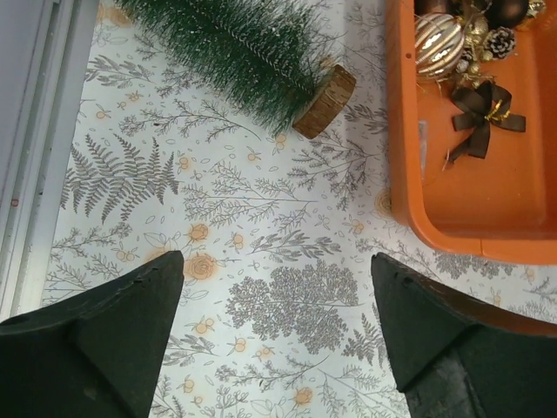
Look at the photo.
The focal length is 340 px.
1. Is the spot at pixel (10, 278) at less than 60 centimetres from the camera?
yes
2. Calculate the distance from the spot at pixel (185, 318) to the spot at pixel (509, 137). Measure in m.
0.472 metres
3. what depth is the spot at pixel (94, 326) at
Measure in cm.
7.7 centimetres
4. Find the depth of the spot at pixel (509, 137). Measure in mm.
450 millimetres
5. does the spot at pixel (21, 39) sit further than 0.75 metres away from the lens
no
